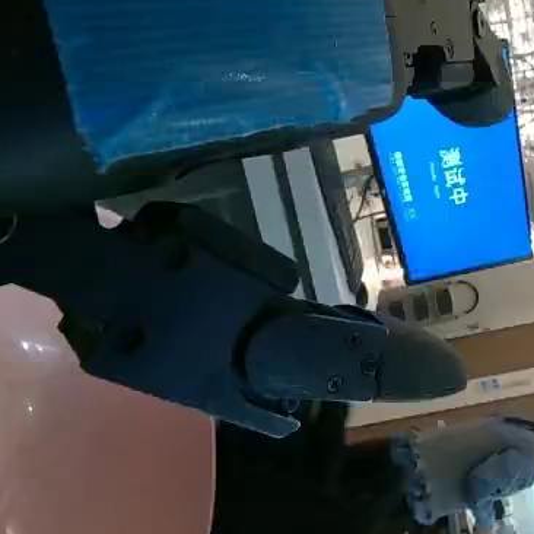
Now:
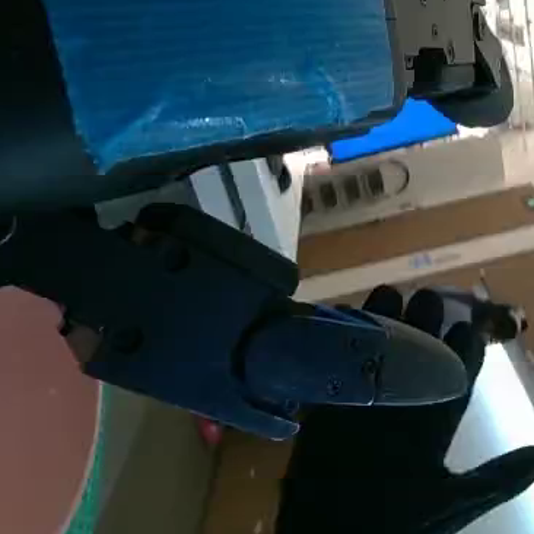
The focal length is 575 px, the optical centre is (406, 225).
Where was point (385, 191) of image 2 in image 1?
[454, 312]
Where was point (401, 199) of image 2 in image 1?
[470, 320]
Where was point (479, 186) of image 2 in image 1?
out of view
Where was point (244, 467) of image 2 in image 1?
out of view
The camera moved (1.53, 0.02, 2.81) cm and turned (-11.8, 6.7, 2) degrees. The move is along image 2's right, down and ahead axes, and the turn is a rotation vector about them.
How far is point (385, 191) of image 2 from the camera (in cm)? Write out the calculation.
Same point in image 1: (454, 312)
Lens distortion: small
With the camera's turn undone = (454, 312) rotated by (11.8, -6.7, -2) degrees = (387, 192)
Disparity in x = 387 − 385 = 2 px, too small to triangulate
Estimated depth ≈ 448.7 cm
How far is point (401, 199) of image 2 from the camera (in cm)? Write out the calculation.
Same point in image 1: (470, 320)
Lens distortion: small
With the camera's turn undone = (470, 320) rotated by (11.8, -6.7, -2) degrees = (403, 199)
Disparity in x = 403 − 401 = 2 px, too small to triangulate
Estimated depth ≈ 450.6 cm
